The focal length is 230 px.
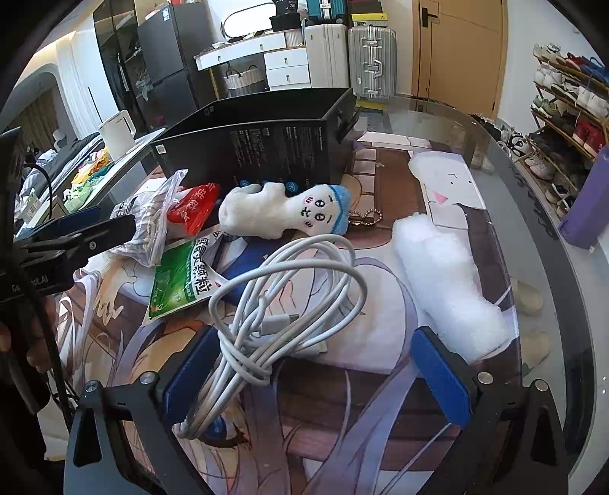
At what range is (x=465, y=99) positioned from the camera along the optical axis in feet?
4.883

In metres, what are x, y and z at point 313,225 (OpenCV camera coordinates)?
(-0.002, -0.025, 0.151)

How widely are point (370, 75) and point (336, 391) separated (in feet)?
6.157

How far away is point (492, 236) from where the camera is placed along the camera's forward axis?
0.154 m

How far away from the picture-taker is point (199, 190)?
0.169 metres

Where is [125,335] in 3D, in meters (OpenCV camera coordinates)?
(-0.145, 0.054, 0.127)

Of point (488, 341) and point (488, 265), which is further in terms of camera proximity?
point (488, 265)

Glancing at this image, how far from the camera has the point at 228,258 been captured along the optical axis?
161 millimetres

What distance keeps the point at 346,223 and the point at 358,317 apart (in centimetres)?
6.3

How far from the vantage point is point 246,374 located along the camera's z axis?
84mm

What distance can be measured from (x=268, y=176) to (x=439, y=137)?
0.270 m

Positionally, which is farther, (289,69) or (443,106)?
(289,69)

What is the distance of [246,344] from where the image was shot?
9.7cm

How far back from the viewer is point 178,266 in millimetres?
144

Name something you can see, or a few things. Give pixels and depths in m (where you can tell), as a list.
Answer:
- white cable coil (274, 316)
- white foam wad (445, 282): 0.100 m
- plush keychain toy (282, 213): 0.149 m

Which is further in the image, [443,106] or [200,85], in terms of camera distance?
[200,85]

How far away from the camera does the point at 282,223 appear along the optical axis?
0.152 metres

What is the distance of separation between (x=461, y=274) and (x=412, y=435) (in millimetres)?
83
